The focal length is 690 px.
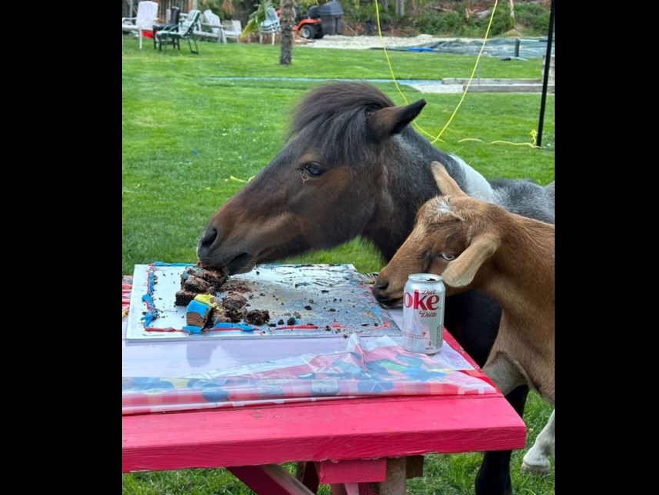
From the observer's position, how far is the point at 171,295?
2.59 meters

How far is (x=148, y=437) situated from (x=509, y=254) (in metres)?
1.18

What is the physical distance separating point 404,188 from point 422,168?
12 cm

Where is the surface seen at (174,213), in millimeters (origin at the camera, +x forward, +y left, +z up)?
(6852, 1533, 341)

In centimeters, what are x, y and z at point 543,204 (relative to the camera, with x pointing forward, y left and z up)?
(280, -87, 17)

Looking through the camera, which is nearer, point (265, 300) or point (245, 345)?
point (245, 345)

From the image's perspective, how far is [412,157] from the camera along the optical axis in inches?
110

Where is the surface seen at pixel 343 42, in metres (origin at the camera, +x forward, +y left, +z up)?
(17.78, -0.36, 5.30)

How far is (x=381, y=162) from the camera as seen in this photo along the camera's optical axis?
8.94 feet

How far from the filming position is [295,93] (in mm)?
11547

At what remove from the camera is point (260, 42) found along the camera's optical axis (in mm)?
18165

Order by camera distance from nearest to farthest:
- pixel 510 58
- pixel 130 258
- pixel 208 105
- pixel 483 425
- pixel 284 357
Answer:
1. pixel 483 425
2. pixel 284 357
3. pixel 130 258
4. pixel 208 105
5. pixel 510 58

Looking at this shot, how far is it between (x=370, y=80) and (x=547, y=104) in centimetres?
313

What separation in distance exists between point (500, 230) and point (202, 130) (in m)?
8.34

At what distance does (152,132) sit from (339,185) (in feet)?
25.5

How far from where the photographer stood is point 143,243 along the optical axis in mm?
6033

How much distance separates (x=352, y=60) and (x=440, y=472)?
39.5 feet

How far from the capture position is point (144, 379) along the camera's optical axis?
72.8 inches

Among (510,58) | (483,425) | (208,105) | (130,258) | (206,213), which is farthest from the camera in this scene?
(510,58)

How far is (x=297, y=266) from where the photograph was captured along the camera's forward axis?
3.16 m

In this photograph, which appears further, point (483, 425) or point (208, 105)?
point (208, 105)

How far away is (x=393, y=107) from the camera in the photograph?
2819 mm

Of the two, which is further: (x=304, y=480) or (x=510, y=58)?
(x=510, y=58)
